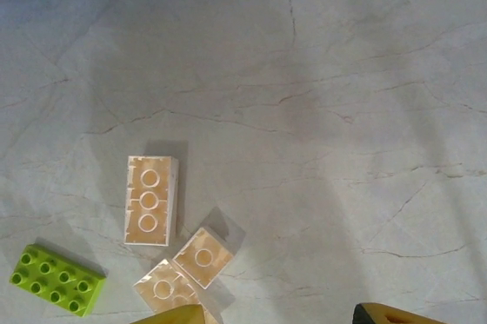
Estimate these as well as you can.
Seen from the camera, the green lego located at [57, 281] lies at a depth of 254 mm.
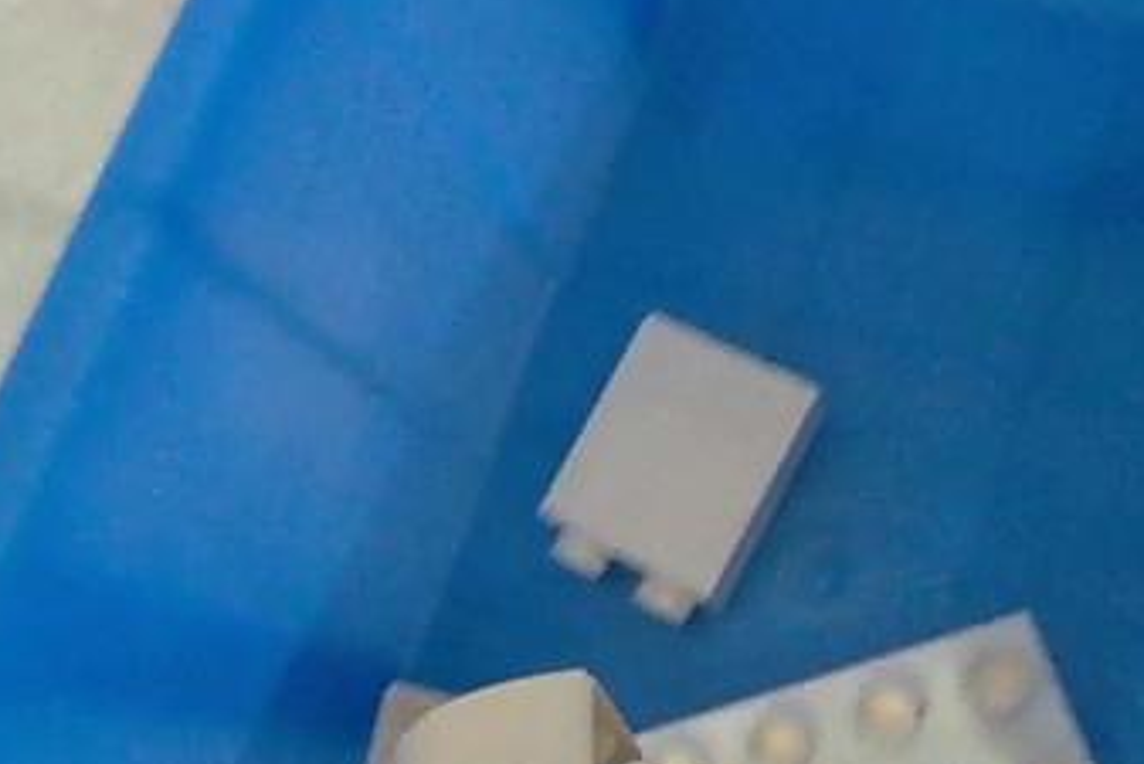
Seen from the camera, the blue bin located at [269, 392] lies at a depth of 178 mm.
